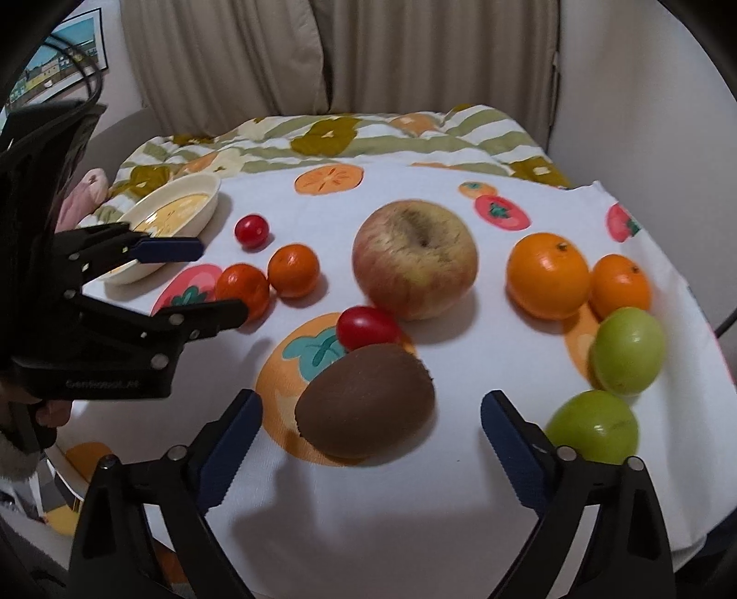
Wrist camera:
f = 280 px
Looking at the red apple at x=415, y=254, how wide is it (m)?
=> about 0.064 metres
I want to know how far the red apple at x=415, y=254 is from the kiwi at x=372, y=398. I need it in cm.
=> about 6.9 centimetres
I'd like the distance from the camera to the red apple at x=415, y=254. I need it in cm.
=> about 13.2 centimetres
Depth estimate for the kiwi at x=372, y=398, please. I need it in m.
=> about 0.113 metres
